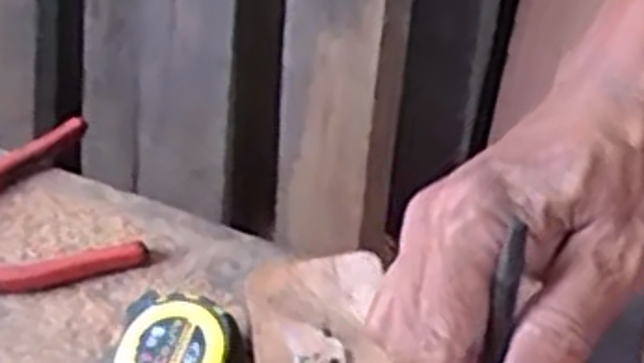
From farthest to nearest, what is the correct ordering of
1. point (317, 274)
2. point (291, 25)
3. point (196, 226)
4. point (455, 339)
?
1. point (291, 25)
2. point (196, 226)
3. point (317, 274)
4. point (455, 339)

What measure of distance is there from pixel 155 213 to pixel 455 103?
63.2 centimetres

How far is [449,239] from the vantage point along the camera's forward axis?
361 millimetres

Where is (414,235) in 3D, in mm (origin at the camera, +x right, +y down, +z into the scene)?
(32, 19, 386)

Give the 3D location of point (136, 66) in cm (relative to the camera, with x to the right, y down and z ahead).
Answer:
(-20.0, -12.5, 119.4)

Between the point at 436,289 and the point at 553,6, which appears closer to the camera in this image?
the point at 436,289

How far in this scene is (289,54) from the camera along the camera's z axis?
3.798 feet

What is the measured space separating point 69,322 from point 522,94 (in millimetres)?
738

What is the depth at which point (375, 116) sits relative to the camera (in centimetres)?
115.2

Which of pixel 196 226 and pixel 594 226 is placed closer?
pixel 594 226

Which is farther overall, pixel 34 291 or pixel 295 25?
pixel 295 25

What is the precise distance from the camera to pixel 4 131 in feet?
4.221

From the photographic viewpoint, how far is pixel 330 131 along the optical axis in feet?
3.837

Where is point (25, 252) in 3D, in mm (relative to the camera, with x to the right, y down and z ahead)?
(-167, 40, 622)

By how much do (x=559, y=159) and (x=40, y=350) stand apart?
32.9cm

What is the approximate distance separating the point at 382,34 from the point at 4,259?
58.3cm

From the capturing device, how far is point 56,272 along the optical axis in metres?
0.607

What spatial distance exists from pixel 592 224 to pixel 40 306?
0.342 metres

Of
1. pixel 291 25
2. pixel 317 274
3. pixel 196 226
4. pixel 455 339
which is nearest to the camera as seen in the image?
pixel 455 339

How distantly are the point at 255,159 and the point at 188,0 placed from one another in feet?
0.697

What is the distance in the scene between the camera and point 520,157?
0.376 meters

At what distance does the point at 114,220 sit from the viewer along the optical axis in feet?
2.058

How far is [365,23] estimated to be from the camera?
3.530 ft
